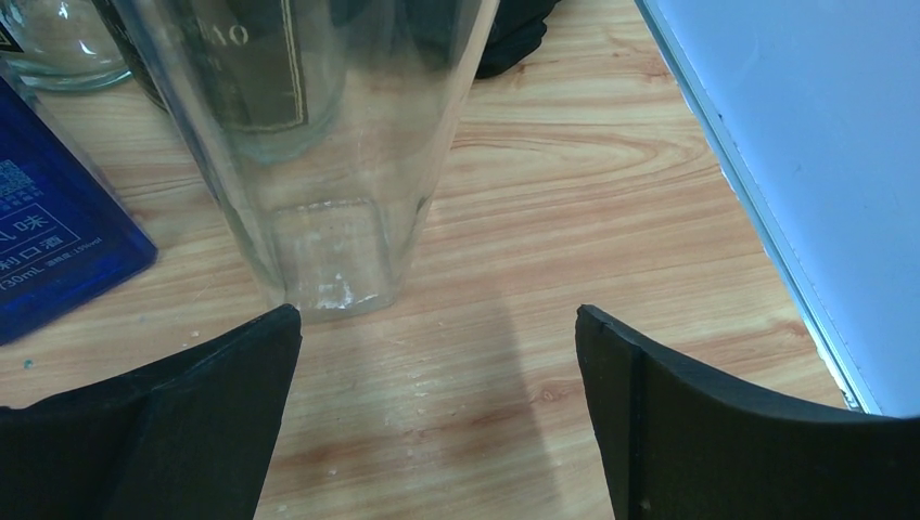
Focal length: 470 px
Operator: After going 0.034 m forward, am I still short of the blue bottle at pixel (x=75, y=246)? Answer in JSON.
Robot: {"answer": false}
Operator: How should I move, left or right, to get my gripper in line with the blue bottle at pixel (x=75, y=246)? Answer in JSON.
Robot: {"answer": "left"}
